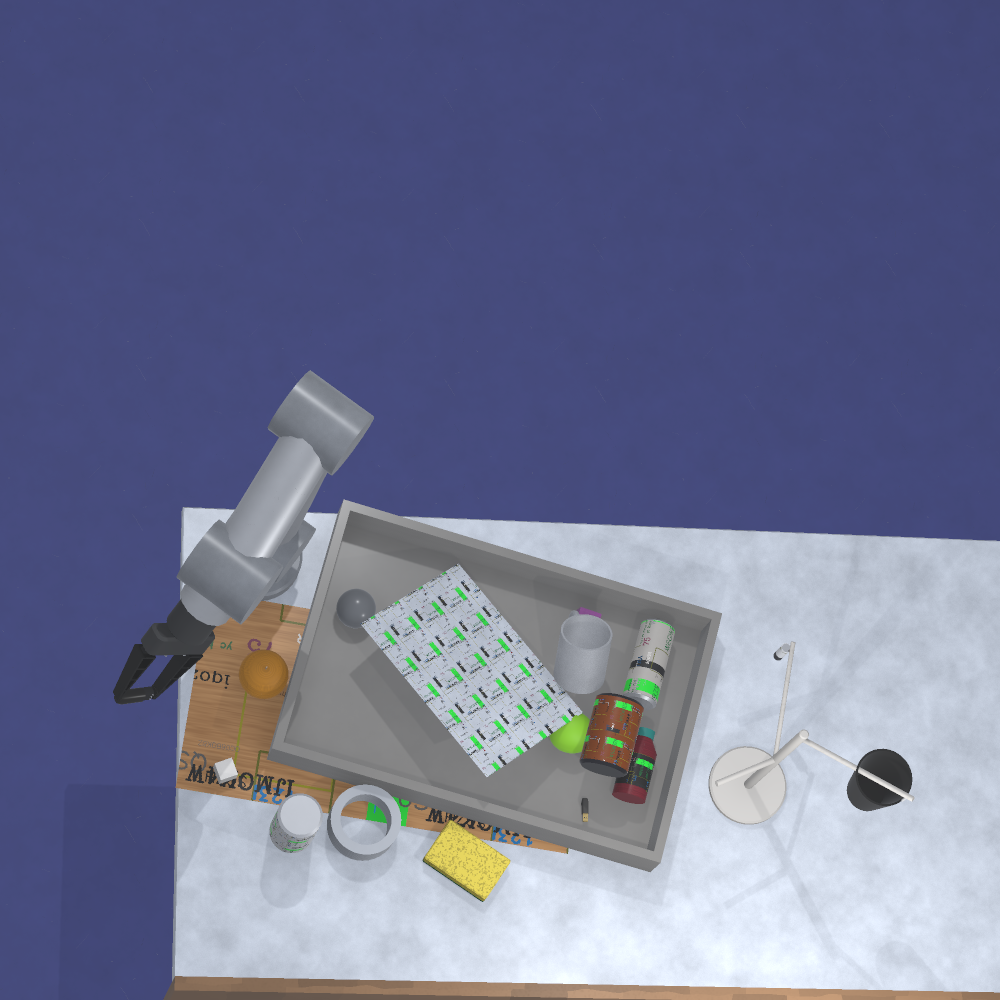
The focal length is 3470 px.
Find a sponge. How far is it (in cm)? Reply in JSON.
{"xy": [466, 860], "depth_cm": 514.5}
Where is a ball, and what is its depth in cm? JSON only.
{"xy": [355, 607], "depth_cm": 519.2}
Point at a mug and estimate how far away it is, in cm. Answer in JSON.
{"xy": [582, 653], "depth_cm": 514.5}
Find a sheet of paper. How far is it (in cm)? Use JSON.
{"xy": [472, 669], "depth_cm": 517.2}
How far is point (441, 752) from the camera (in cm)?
521.0
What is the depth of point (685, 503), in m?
6.221
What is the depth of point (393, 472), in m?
6.146
